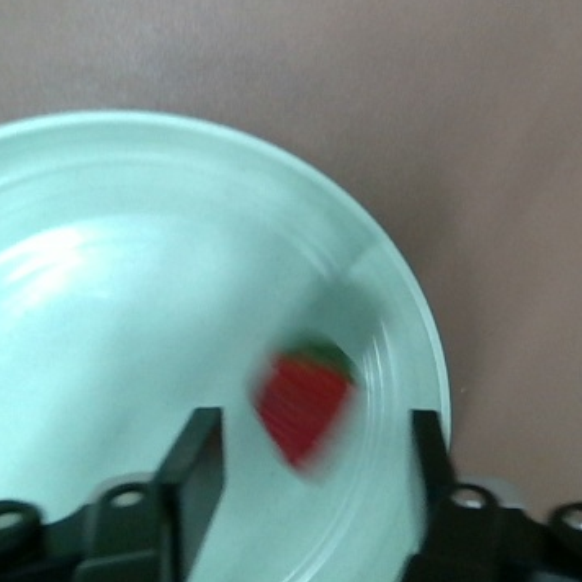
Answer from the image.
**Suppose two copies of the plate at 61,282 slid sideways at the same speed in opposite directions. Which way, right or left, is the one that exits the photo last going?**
Right

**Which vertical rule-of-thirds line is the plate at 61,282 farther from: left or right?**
Right

